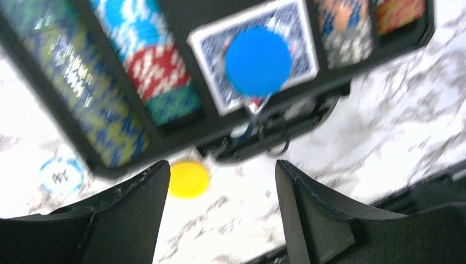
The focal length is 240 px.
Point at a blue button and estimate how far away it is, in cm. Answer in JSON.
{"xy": [258, 57], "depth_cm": 17.0}
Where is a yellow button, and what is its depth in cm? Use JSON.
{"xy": [188, 185], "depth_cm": 27.4}
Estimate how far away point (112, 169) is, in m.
0.202
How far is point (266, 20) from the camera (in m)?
0.178
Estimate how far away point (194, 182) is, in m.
0.274
